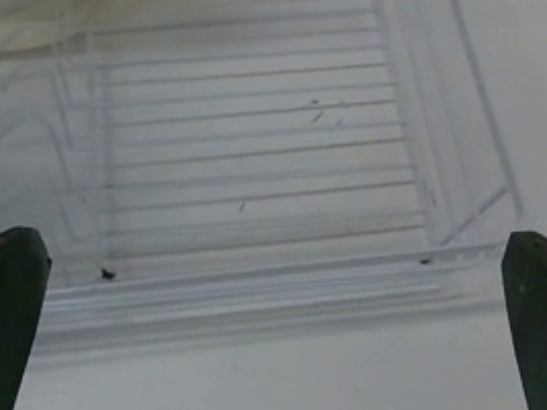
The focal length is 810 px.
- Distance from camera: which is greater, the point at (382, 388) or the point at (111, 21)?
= point at (111, 21)
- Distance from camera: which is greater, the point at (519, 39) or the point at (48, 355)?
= point at (519, 39)
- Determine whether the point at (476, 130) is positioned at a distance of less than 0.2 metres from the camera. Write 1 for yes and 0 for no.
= 0
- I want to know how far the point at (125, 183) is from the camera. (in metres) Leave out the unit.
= 0.498
